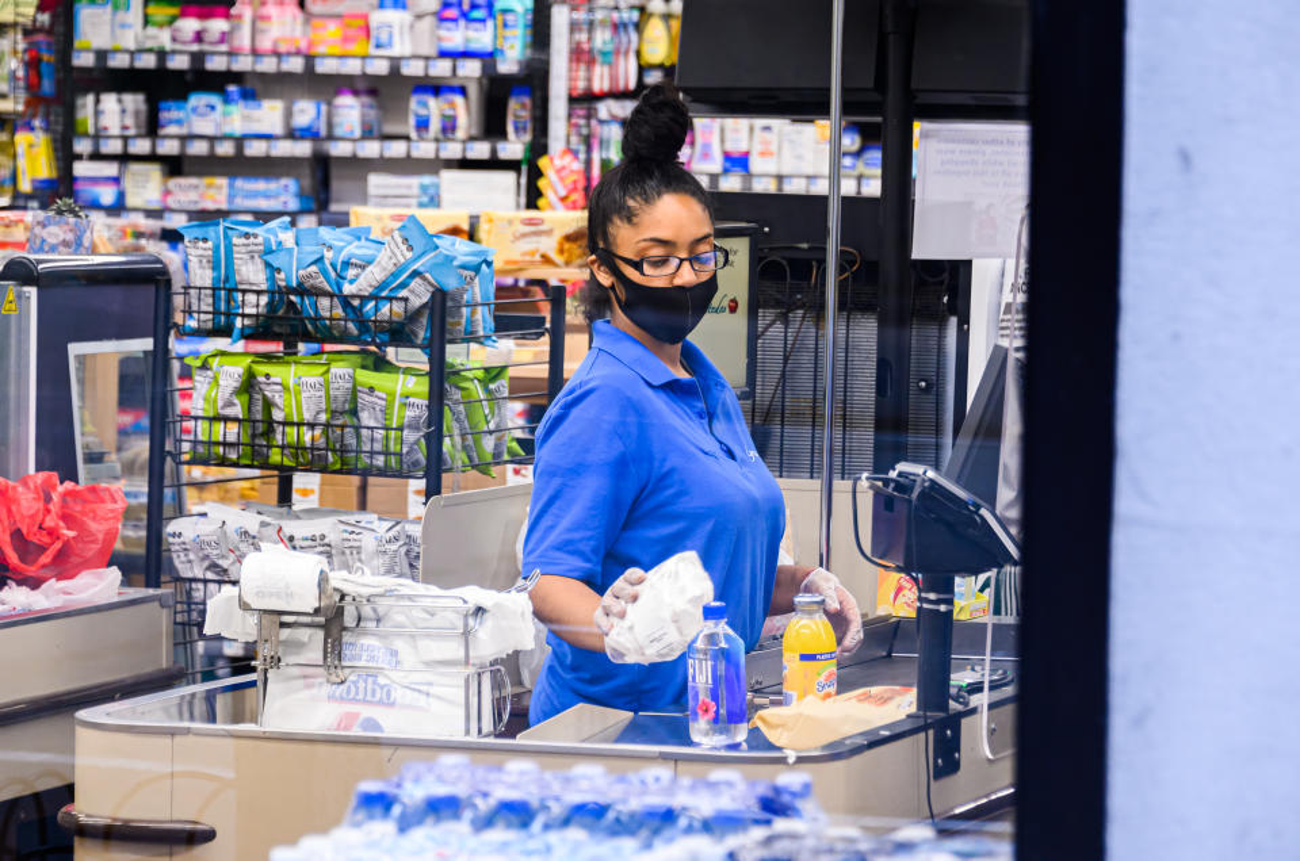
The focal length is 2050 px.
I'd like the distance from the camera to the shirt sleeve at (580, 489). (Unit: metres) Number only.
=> 2.28
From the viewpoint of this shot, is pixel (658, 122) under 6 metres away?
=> yes
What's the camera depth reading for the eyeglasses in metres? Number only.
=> 2.39
